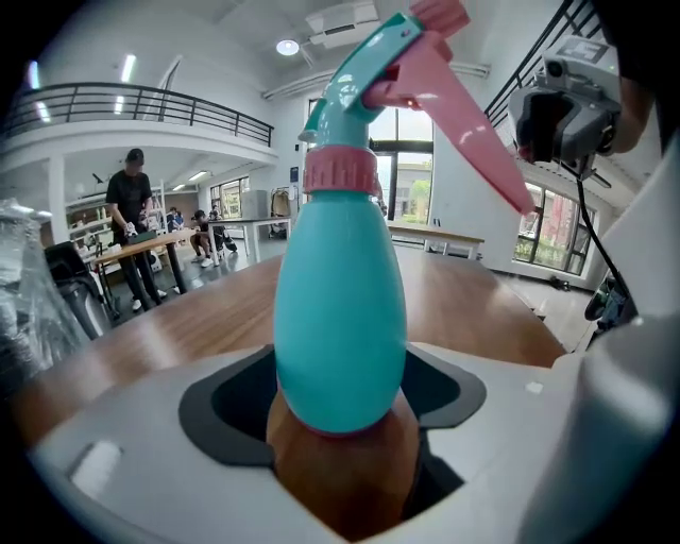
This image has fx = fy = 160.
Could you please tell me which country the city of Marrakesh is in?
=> Morocco
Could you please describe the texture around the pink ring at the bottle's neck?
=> Vertical ridges
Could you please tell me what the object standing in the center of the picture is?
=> It is a teal spray bottle with a pink trigger.
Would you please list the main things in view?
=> Spray bottle, wooden tables, people, railings, windows, ceiling lights, gripper
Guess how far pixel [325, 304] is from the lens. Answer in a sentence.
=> The camera is 0.07 metres from pixel [325, 304].
